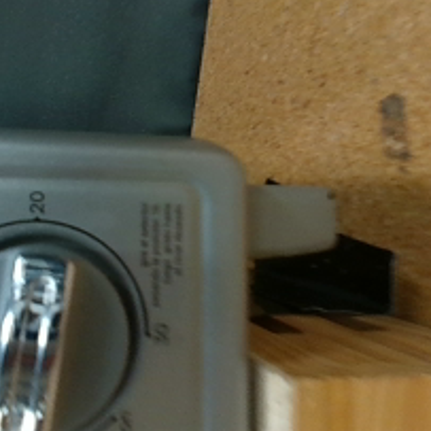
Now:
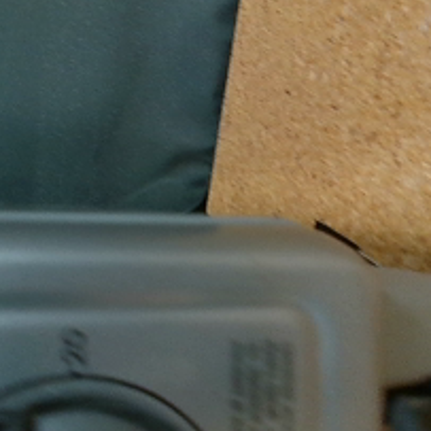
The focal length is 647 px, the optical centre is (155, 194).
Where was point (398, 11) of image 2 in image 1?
[324, 0]
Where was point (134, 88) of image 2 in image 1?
[120, 74]
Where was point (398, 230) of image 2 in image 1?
[323, 179]
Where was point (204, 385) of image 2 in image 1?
[123, 230]
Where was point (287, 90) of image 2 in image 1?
[246, 70]
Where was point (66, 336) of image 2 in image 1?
[32, 195]
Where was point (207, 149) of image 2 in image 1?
[184, 128]
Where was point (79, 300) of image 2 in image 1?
[40, 172]
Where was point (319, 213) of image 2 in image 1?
[269, 172]
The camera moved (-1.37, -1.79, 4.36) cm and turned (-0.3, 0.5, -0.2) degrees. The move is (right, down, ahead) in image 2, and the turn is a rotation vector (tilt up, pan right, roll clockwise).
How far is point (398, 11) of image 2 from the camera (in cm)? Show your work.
Match in image 1: (324, 0)
Lens distortion: small
With the camera's turn undone = (324, 0) rotated by (0.3, -0.5, 0.2) degrees = (319, -3)
Disparity in x = 319 - 398 = -79 px
Pixels from centre = 319 - 155 = 164 px
Depth = (focal length * move right - pixels from centre * move ahead) / disparity = (647 * (-1.37) - 164 * 4.36) / (-79) = (-886.39 - 715.04) / (-79) = -1601.43 / (-79) = 20.3 cm
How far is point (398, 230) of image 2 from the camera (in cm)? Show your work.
Match in image 1: (323, 179)
Lens distortion: small
With the camera's turn undone = (323, 179) rotated by (0.3, -0.5, 0.2) degrees = (317, 176)
Disparity in x = 317 - 398 = -81 px
Pixels from centre = 317 - 155 = 162 px
Depth = (focal length * move right - pixels from centre * move ahead) / disparity = (647 * (-1.37) - 162 * 4.36) / (-81) = (-886.39 - 706.32) / (-81) = -1592.71 / (-81) = 19.7 cm
